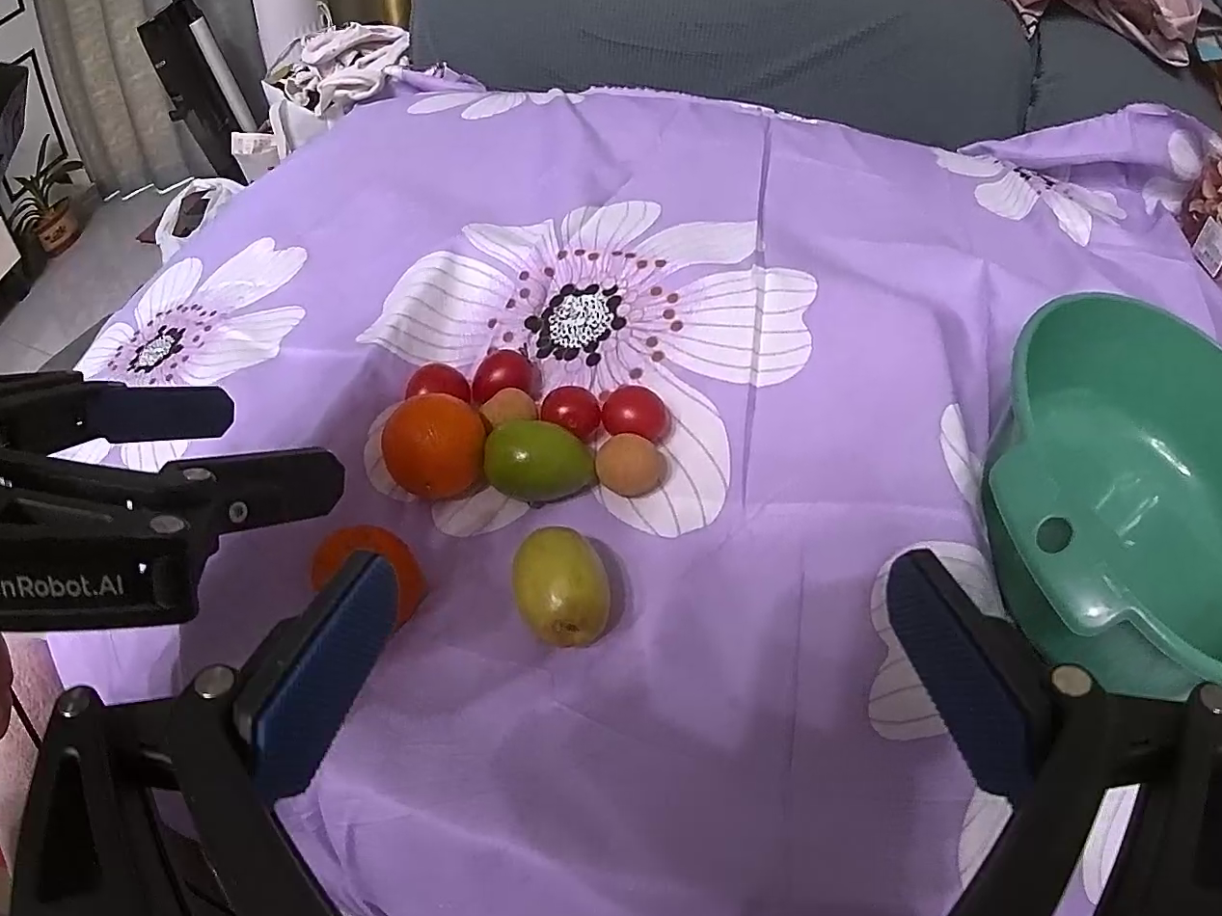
Input: Can I get the width of the green mango at column 538, row 459 in cm?
Output: Around 4.5 cm across.
Input: i need the depth for the grey sofa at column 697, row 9
Give it in cm.
Output: Depth: 55.0 cm.
Input: Between the yellow-green mango at column 562, row 587 and the green mango at column 538, row 459, what's closest to the camera?
Output: Pretty sure it's the yellow-green mango.
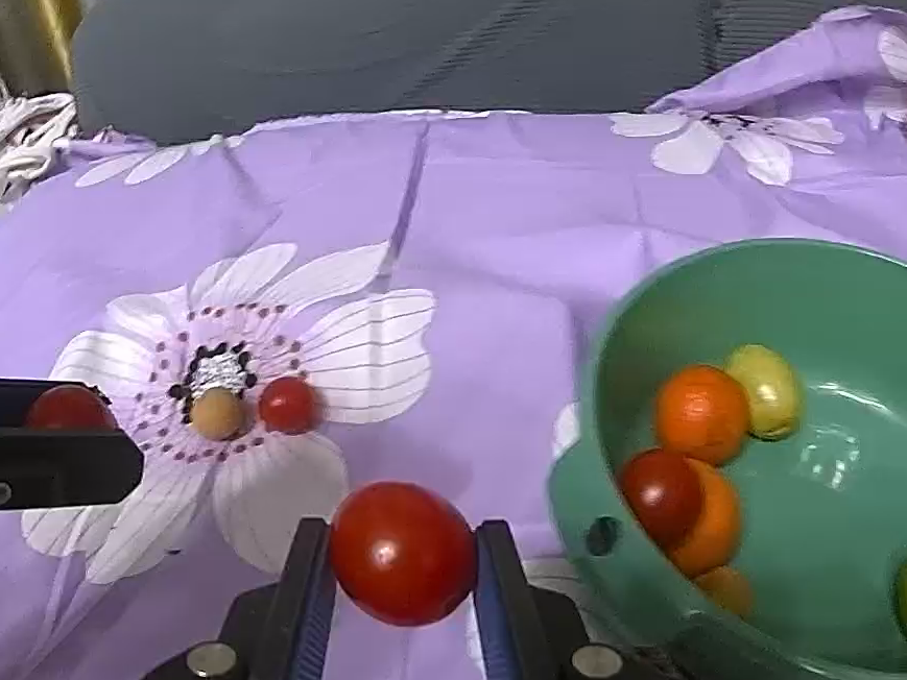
Input: Can I get the width of the bright red tomato in cm?
Output: Around 2.6 cm across.
Input: i need the depth for the bright red tomato
Give it in cm.
Output: Depth: 10.5 cm.
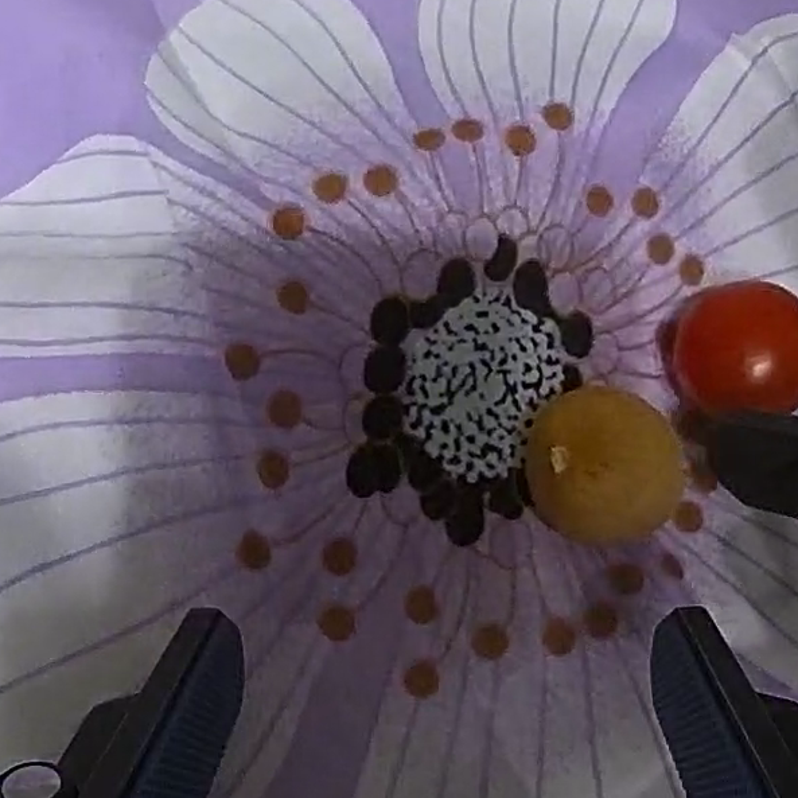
Input: Can I get the width of the orange tomato in cm?
Output: Around 2.7 cm across.
Input: i need the depth for the orange tomato
Give it in cm.
Output: Depth: 13.1 cm.
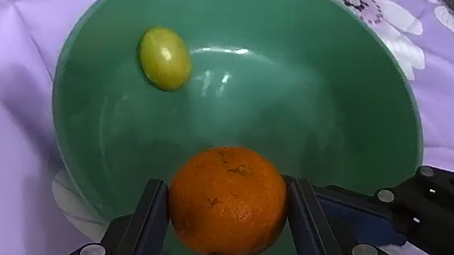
Input: Can I get the width of the small yellow-green fruit at column 165, row 58 in cm?
Output: Around 3.4 cm across.
Input: i need the depth for the round orange fruit at column 228, row 202
Give it in cm.
Output: Depth: 10.1 cm.
